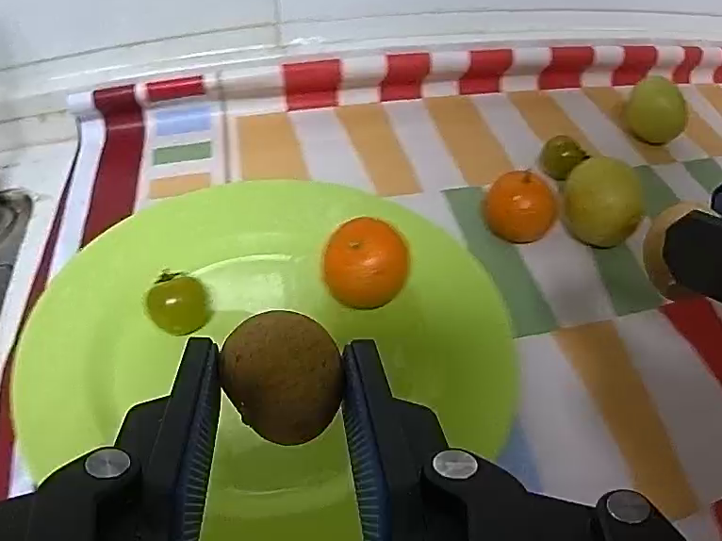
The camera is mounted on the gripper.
Prompt: What width must the gripper clear to close on the small green fruit?
Response: 3.0 centimetres

Prompt: Hey, which is nearer the camera, the small green fruit or the brown kiwi?
Response: the brown kiwi

Prompt: how far away is the lime-green plate located at [97, 351] from the brown kiwi located at [281, 386]
Response: 16.7 centimetres

